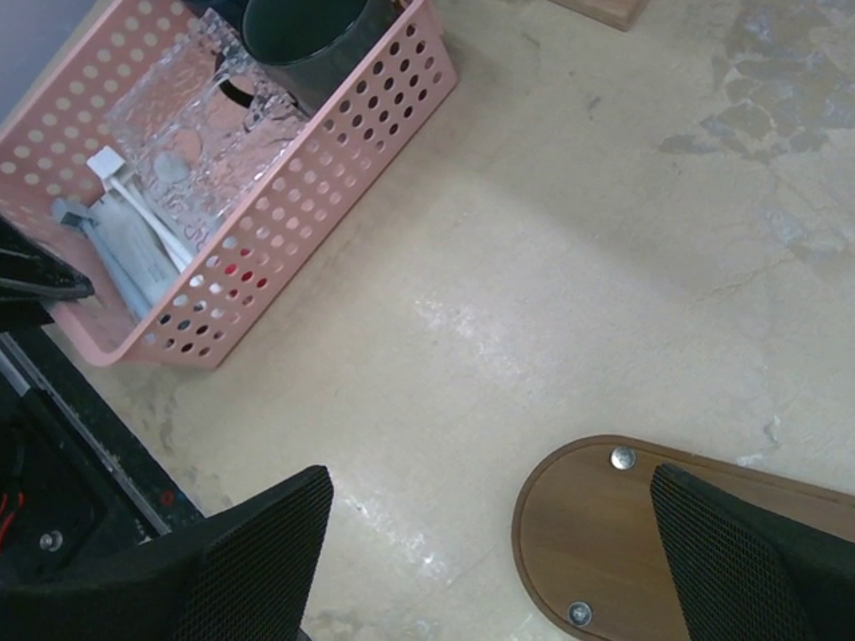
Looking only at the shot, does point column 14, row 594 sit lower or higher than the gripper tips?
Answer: Lower
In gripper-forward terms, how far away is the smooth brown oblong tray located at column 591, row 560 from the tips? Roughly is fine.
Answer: ~2 inches
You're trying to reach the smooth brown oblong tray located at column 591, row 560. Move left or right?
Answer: Right
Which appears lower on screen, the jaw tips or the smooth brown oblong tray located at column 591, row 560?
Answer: The smooth brown oblong tray located at column 591, row 560
